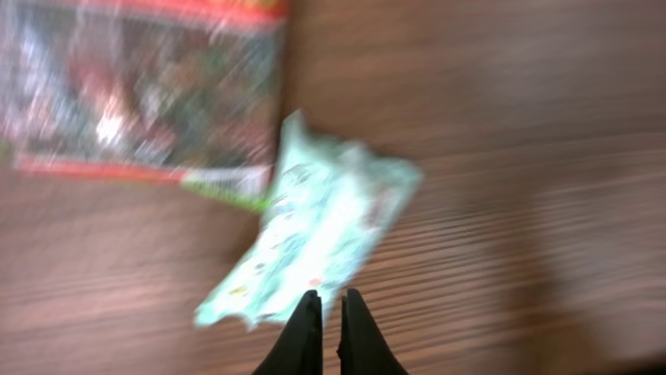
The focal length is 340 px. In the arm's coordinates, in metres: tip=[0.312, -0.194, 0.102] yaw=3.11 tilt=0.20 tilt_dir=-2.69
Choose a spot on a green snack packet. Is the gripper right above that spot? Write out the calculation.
Green snack packet: at (343, 189)
Spot straight below the gripper: (299, 183)
Offset right in the image ≈ 0.025 m
Offset up in the image ≈ -0.003 m
Image right, in the arm's axes = (cos(yaw), sin(yaw)) = (cos(3.11), sin(3.11)) = (-1.000, 0.032)
Image up, in the arm's axes = (-sin(yaw), cos(yaw)) = (-0.032, -1.000)
Move = offset right × image right + offset up × image up = 0.025 × (-1.000, 0.032) + (-0.003) × (-0.032, -1.000) = (-0.025, 0.004) m
Goal = tip + move = (0.312, -0.194) + (-0.025, 0.004) = (0.287, -0.190) m
Length of the move = √((-0.025)² + 0.004²) = 0.025 m
Lined up (within 0.02 m)? 0.025 ≥ 0.02, so no
